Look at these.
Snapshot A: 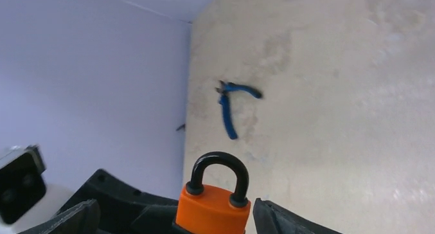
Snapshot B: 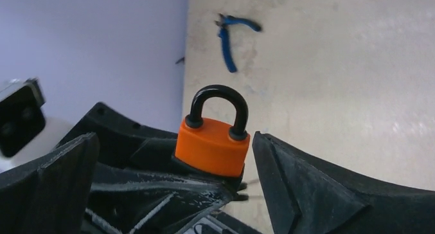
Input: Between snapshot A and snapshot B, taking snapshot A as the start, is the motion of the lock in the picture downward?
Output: no
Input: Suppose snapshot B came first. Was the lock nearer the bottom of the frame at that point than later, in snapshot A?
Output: no
